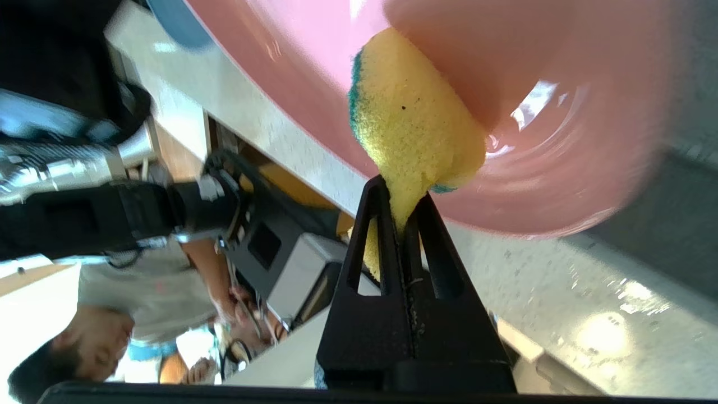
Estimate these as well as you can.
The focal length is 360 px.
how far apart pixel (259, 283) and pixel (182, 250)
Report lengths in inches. Around 30.2 in.
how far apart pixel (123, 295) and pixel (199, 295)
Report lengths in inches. Around 8.8 in.
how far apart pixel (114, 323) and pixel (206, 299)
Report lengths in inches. Around 11.0 in.
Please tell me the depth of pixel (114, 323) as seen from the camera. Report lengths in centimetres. Around 102.7 cm.
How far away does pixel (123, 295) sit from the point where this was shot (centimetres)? It's roughly 107.9 cm from the lens.
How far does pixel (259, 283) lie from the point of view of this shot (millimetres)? The depth is 542 mm.
